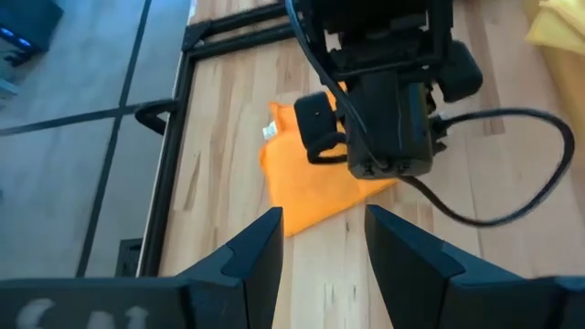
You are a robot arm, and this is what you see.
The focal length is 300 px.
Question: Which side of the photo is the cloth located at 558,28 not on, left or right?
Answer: Left.

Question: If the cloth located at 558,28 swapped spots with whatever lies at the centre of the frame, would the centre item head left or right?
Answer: Right.

